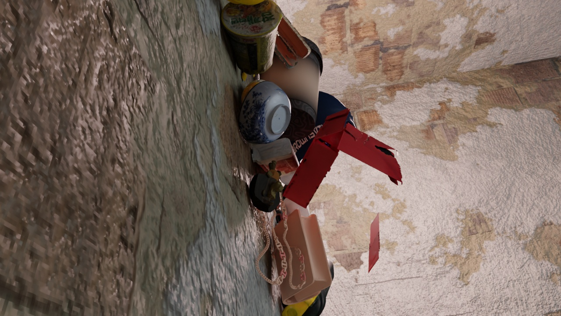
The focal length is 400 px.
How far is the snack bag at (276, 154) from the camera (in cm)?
86.1
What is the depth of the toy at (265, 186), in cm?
69.6
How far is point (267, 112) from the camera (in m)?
0.670
